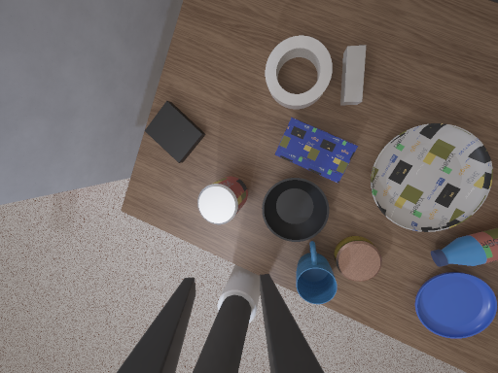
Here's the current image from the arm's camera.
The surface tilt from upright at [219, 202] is 90°.
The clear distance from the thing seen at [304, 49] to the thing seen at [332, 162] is 1.9 cm.
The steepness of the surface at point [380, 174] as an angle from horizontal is 22°.
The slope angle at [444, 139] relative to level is 21°.
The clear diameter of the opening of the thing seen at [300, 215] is 12.1 cm.
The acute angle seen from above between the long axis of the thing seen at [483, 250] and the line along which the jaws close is 19°.
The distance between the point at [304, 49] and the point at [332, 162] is 20.4 cm.
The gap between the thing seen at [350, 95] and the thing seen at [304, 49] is 2.5 cm.
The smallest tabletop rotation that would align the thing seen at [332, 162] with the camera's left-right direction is 24°.
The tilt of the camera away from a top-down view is 14°.
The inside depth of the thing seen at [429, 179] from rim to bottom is 2.2 cm.
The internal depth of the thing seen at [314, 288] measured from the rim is 7.1 cm.
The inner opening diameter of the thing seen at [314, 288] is 7.1 cm.
